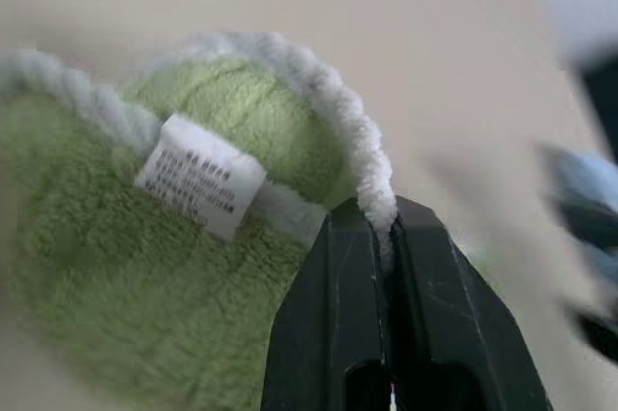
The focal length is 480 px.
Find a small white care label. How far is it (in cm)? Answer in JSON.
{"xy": [196, 171], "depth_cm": 10.2}
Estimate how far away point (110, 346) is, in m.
0.096
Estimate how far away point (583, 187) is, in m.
0.516
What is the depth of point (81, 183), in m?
0.100
